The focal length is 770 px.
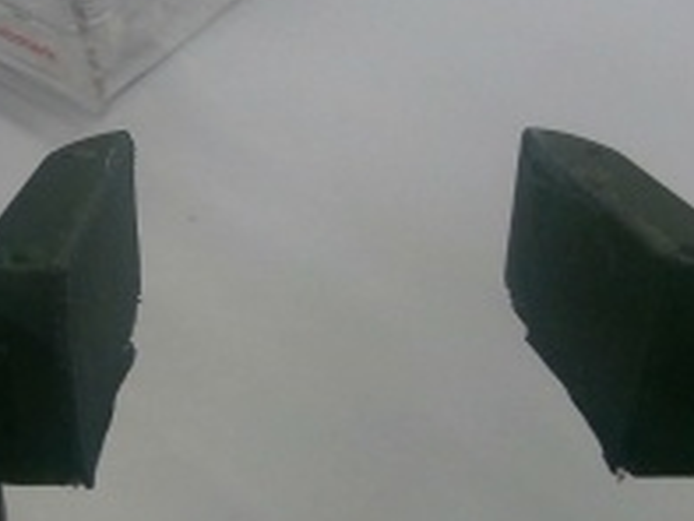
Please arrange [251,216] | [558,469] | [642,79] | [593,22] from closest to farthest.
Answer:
[558,469] → [251,216] → [642,79] → [593,22]

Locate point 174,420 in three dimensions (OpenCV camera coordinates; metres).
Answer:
(-0.045, 0.041, 0.198)

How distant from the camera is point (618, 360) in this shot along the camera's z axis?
0.084 m

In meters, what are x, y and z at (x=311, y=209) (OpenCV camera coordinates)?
(-0.012, -0.016, 0.243)

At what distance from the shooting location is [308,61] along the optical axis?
0.288m

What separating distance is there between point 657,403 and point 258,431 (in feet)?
0.426

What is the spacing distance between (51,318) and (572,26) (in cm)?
27.8

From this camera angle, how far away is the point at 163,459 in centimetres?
19.1

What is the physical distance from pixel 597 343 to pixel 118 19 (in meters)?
0.219

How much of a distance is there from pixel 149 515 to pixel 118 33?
0.534ft

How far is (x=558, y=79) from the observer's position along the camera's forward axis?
285 millimetres

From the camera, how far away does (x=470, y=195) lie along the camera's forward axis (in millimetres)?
248

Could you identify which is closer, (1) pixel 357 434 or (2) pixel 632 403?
(2) pixel 632 403

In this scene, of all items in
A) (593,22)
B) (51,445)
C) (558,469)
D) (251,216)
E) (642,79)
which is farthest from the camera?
(593,22)

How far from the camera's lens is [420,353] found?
213 mm

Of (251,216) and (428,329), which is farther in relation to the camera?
(251,216)

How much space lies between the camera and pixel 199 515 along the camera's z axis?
7.21 inches

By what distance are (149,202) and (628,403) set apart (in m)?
0.186

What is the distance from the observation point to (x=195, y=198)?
9.60 inches

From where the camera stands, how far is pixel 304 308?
0.220 m

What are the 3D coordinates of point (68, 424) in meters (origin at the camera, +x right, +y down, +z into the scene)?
(-0.028, 0.016, 0.076)

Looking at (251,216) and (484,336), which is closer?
(484,336)

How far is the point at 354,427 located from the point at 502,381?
0.041m
